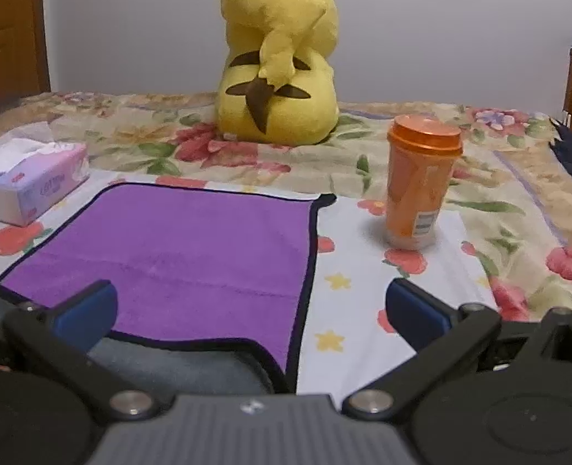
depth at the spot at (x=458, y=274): 16.1 inches
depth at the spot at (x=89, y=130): 31.9 inches
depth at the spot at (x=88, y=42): 66.0 inches
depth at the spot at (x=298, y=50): 27.9 inches
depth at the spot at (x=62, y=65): 68.9 inches
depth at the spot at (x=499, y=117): 36.3 inches
